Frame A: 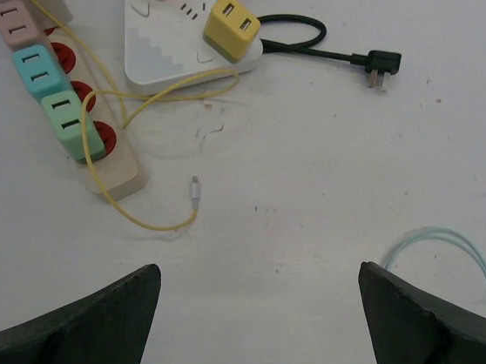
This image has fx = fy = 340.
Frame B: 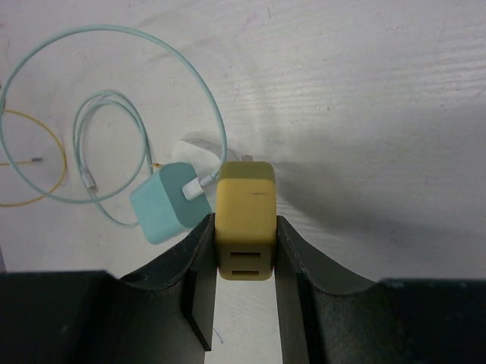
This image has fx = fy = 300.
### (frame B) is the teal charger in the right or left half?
Left

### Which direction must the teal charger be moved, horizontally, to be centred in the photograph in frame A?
Right

